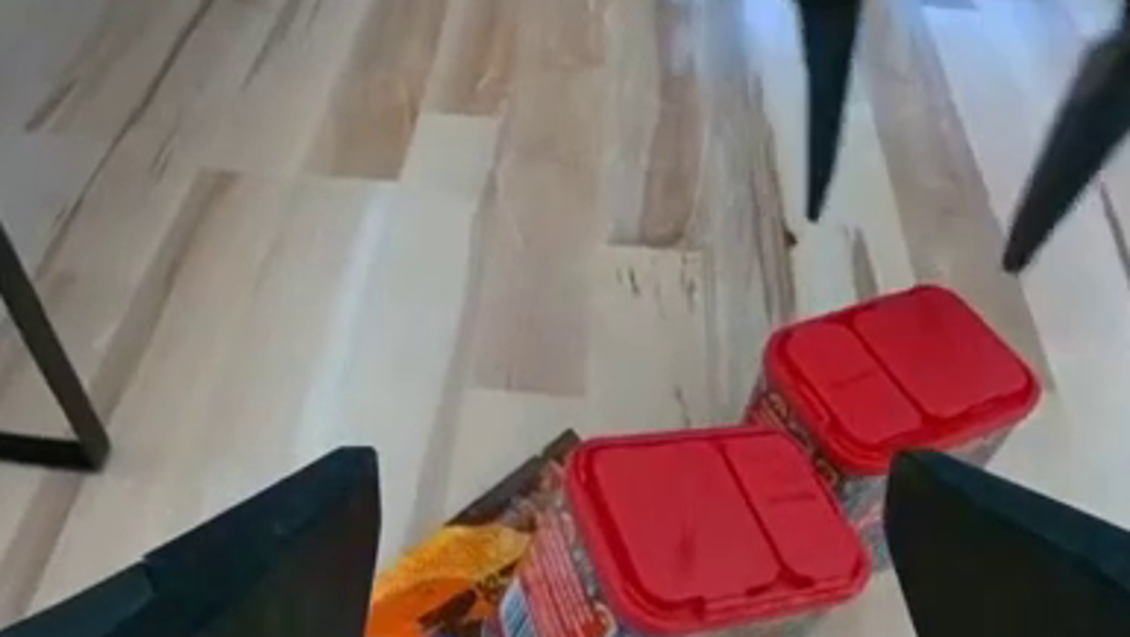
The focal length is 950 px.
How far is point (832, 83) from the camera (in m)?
0.265
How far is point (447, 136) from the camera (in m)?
0.441
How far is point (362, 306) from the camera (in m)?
0.367
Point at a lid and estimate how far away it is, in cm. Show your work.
Pixel: (720, 538)
Edges: (698, 431), (736, 621)
Size in the image = √((736 - 698)² + (621 - 431)²) = 194 px
Physical size ≈ 4.4 cm
Depth = focal length · physical size / size in the image = 950 · 4.4 / 194 = 21.5 cm
